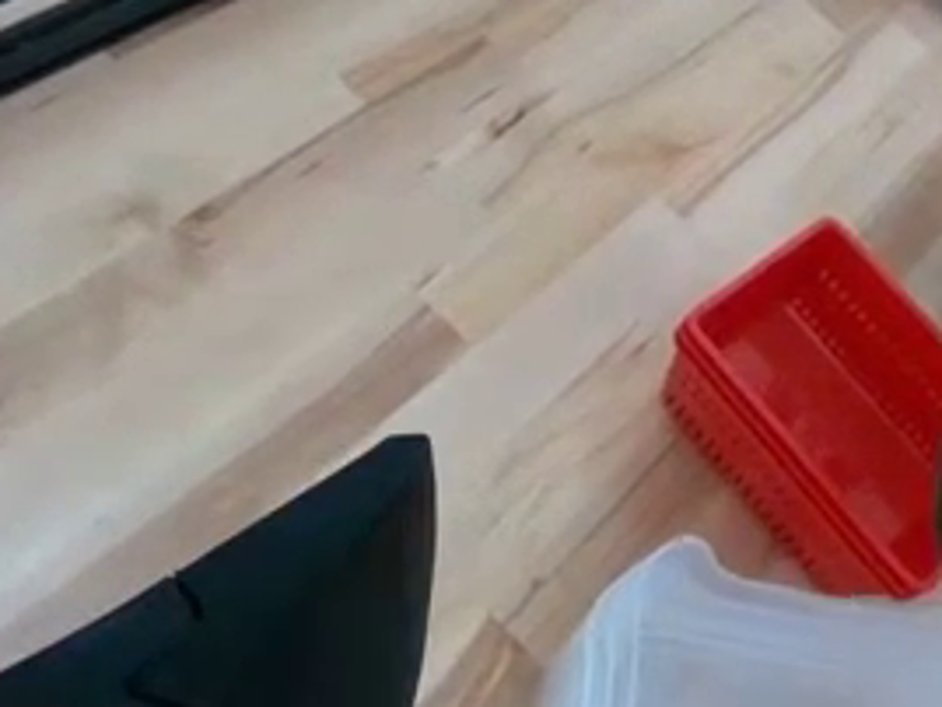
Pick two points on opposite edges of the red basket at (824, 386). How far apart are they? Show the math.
Real size ~ 12.6 cm
Edges: (752, 503), (940, 335)
Size in pixels = sqrt((940 - 752)**2 + (503 - 335)**2) = 252 px
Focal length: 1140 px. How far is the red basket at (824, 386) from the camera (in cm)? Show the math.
Depth = focal length * real size / size in pixels = 1140 * 12.6 / 252 = 57.0 cm
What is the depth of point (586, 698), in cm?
46.6
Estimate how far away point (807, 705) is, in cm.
50.0
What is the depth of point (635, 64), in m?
0.667
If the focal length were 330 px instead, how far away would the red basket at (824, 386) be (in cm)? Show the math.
Depth = focal length * real size / size in pixels = 330 * 12.6 / 252 = 16.5 cm
